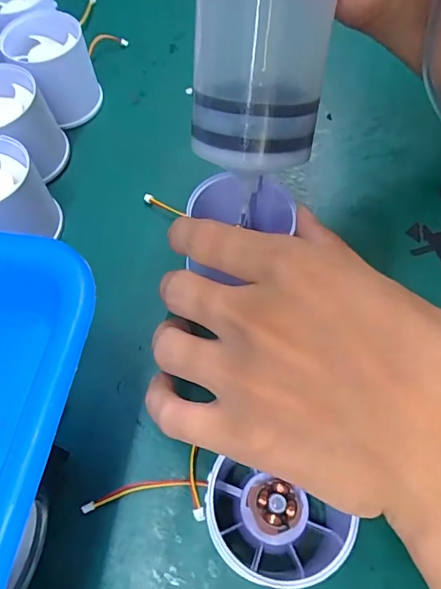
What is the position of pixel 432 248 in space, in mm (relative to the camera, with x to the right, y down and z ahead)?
(119, -26, 271)

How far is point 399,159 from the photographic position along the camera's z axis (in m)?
0.30

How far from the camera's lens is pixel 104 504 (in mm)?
210

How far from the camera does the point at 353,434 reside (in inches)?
5.72

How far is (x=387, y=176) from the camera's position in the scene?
0.968 ft

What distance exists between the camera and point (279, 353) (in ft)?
0.50

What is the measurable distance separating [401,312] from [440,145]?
0.20m

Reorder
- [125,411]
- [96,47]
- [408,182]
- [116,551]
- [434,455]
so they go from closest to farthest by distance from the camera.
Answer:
1. [434,455]
2. [116,551]
3. [125,411]
4. [408,182]
5. [96,47]

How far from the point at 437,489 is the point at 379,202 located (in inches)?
7.37

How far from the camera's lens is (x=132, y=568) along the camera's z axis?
201 mm

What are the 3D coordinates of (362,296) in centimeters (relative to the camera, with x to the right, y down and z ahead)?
(4.5, 0.0, 15.2)

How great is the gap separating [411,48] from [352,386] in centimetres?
16.6

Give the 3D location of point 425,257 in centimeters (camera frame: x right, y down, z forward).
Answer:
(11.4, -2.1, 26.8)

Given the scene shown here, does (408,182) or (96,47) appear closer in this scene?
(408,182)

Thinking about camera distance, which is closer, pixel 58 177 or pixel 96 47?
pixel 58 177

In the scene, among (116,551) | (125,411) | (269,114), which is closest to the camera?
(269,114)

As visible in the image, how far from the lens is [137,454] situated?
22.2cm

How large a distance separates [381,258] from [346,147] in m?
0.08

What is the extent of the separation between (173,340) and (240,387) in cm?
3.7

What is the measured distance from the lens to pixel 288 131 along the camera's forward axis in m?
0.18

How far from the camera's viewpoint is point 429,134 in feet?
1.00

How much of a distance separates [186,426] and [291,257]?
2.75 inches

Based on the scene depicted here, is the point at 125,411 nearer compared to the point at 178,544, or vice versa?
the point at 178,544
